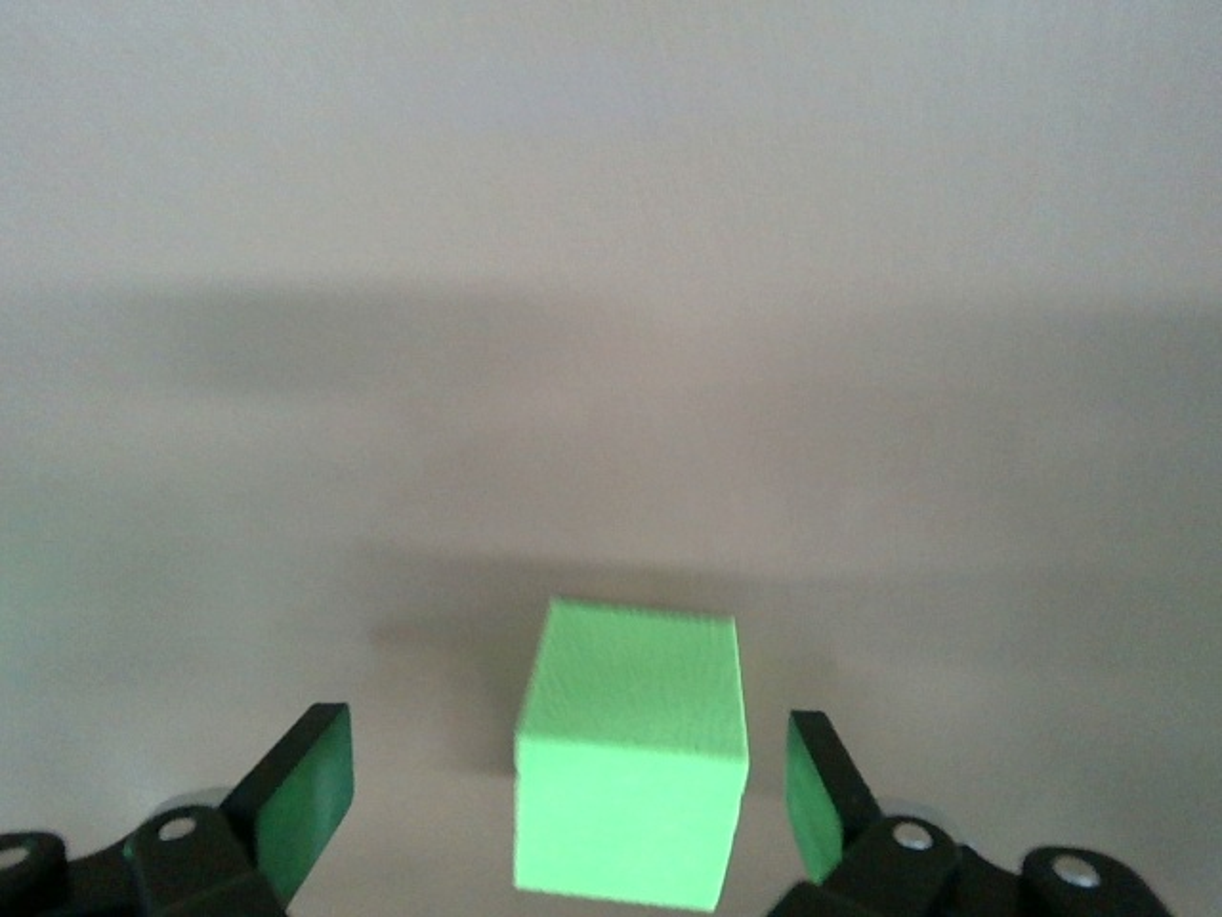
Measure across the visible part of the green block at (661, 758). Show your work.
True size ≈ 4.9 cm
Opposite edges: (515, 742), (747, 768)
Apparent size = √((747 − 515)² + (768 − 742)²) = 233 px
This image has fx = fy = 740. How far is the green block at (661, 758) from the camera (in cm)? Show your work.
Depth = focal length × true size / apparent size = 740 × 4.9 / 233 = 15.6 cm
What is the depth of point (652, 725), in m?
0.16
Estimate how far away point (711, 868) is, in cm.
16.2
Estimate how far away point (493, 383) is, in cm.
17.9
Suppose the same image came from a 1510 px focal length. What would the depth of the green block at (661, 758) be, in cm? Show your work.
Depth = focal length × true size / apparent size = 1510 × 4.9 / 233 = 31.8 cm
